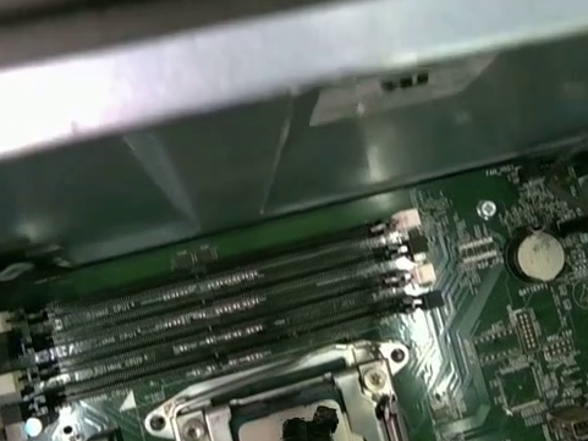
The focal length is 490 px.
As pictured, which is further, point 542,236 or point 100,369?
point 542,236

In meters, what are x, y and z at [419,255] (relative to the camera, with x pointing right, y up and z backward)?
(0.046, -0.013, -0.180)

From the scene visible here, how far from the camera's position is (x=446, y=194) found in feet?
0.661

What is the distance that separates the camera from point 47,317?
17.3cm

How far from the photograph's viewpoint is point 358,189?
18.5cm

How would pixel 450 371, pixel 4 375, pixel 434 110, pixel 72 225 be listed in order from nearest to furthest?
1. pixel 434 110
2. pixel 72 225
3. pixel 4 375
4. pixel 450 371

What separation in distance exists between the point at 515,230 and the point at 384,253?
0.059 metres

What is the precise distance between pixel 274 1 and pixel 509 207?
0.615 ft

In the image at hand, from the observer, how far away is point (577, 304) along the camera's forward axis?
0.202 m

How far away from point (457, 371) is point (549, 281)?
0.179 feet

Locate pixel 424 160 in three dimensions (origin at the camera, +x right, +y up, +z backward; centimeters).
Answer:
(4.3, 1.9, -16.1)

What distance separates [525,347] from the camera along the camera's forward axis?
196 mm

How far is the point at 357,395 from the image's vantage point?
178 mm

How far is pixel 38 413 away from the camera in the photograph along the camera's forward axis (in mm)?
161

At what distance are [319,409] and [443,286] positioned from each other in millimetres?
70

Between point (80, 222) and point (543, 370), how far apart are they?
0.600ft

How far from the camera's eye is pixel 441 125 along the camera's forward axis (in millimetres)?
118

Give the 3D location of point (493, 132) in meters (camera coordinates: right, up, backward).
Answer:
(0.058, 0.026, -0.145)

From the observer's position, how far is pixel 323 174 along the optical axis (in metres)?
0.138

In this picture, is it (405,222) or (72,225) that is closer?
(72,225)

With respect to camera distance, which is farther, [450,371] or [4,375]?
[450,371]

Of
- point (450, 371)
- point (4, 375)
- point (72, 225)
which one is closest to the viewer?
point (72, 225)
